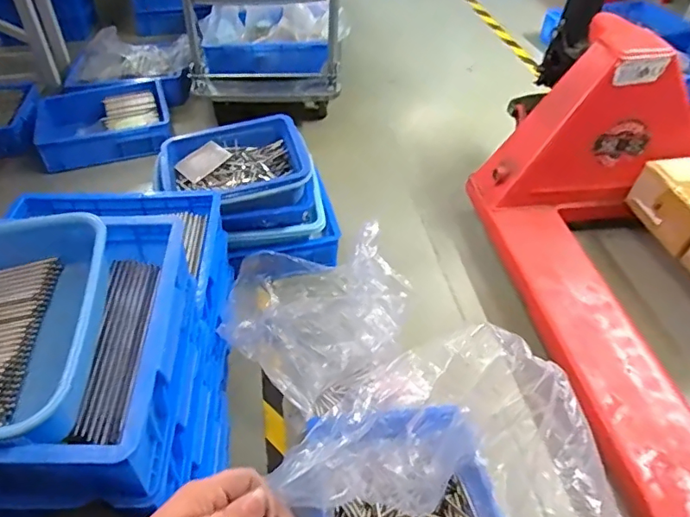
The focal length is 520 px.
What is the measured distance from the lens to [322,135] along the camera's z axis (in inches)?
70.59

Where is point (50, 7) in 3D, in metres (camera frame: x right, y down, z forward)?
(-1.158, -0.987, 1.889)

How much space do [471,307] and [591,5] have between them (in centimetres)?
77.0

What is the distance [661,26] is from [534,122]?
3.851 feet

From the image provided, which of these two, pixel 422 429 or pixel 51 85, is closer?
pixel 422 429

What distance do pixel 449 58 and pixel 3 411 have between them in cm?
185.1

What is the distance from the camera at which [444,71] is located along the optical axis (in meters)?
1.97

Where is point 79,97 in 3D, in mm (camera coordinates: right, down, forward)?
(-870, -527, 1580)

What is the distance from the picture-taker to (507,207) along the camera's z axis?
1.28 meters

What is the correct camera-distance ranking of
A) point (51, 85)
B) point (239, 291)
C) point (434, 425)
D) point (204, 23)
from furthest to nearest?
point (51, 85) → point (204, 23) → point (239, 291) → point (434, 425)

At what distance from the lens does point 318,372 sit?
3.228 ft

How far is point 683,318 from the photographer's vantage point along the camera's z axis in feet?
3.96

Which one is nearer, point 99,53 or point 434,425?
point 434,425

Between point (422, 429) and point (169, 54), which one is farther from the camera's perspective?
point (169, 54)

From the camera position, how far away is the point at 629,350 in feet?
3.39

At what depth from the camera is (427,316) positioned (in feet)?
3.85

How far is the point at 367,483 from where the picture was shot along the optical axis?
76.7cm

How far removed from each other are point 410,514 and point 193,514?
1.895 feet

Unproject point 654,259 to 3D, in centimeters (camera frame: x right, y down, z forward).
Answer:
(67.1, 0.2, 127.6)

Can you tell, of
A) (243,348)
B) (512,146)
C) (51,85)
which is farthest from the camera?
(51,85)

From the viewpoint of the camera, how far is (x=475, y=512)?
82.7 centimetres

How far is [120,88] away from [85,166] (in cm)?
35.0

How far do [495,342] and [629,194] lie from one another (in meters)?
0.74
